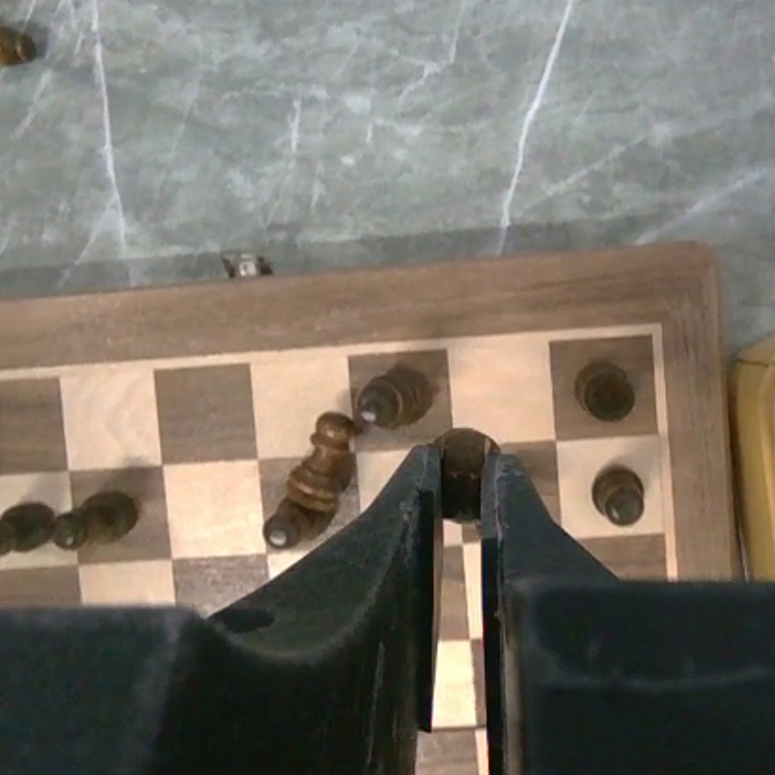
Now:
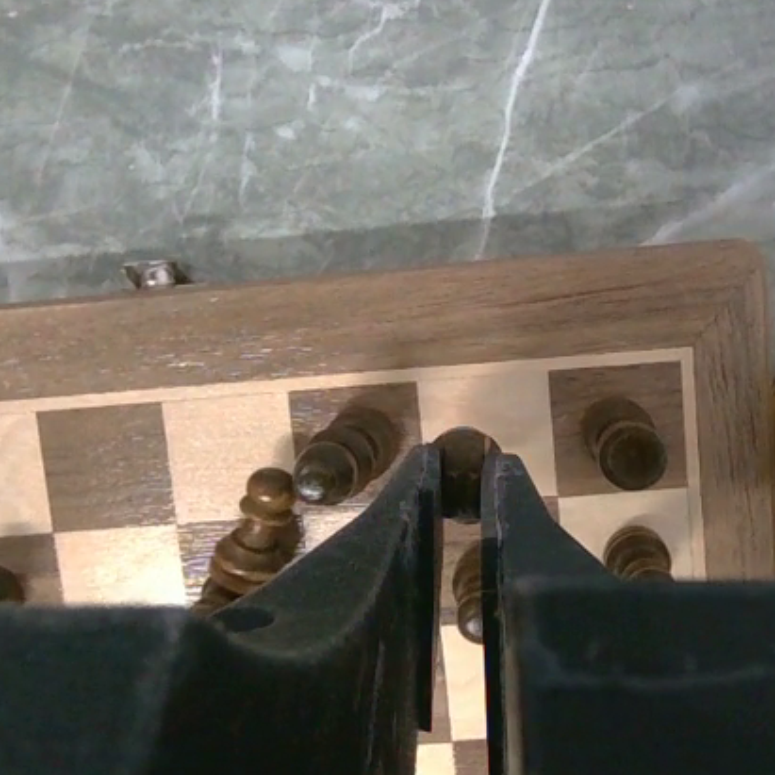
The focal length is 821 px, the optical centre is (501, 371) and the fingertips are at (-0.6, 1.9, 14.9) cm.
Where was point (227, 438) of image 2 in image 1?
[300, 391]
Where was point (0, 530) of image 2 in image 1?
[122, 463]
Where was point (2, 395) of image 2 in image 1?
[128, 356]
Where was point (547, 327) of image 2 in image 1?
[548, 306]
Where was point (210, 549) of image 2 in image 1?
[283, 478]
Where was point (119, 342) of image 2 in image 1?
[219, 316]
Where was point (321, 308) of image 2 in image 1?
[374, 291]
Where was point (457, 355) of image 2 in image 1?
[478, 328]
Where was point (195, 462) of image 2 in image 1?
[273, 410]
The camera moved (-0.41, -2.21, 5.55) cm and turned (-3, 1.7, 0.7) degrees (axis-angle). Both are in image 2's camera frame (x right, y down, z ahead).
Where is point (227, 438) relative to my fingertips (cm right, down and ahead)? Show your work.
In image 1: (300, 391)
Lens distortion: small
Corrected for the turn = (300, 391) rotated by (3, -1.7, -0.7) degrees = (274, 351)
Disparity in y = 351 - 438 = -87 px
Pixels from centre = 351 - 371 = -20 px
Depth = (focal length × move down - pixels from centre × move ahead) / disparity = (821 × (-2.21) - (-20) × 5.55) / (-87) = (-1814.41 - (-111)) / (-87) = -1703.41 / (-87) = 19.6 cm
Right of the camera = (x - centre x) × depth / focal length = (227 - 501) × 19.6 / 821 = -6.5 cm
Down from the camera = (y - centre y) × depth / focal length = (438 - 371) × 19.6 / 821 = 1.6 cm
Offset = (right, down, depth) - fingertips = (-6.5, 1.6, 19.6) - (-0.6, 1.9, 14.9) = (-5.9, -0.3, 4.7) cm
Would the fingertips close on that exact spot? no
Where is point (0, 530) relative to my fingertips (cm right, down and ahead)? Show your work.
In image 1: (122, 463)
Lens distortion: small
Corrected for the turn = (122, 463) rotated by (3, -1.7, -0.7) degrees = (95, 425)
Disparity in y = 425 - 530 = -105 px
Pixels from centre = 425 - 371 = 54 px
Depth = (focal length × move down - pixels from centre × move ahead) / disparity = (821 × (-2.21) - 54 × 5.55) / (-105) = (-1814.41 - 299.7) / (-105) = -2114.11 / (-105) = 20.1 cm
Right of the camera = (x - centre x) × depth / focal length = (0 - 501) × 20.1 / 821 = -12.3 cm
Down from the camera = (y - centre y) × depth / focal length = (530 - 371) × 20.1 / 821 = 3.9 cm
Offset = (right, down, depth) - fingertips = (-12.3, 3.9, 20.1) - (-0.6, 1.9, 14.9) = (-11.7, 2.0, 5.2) cm
Would the fingertips close on that exact spot? no
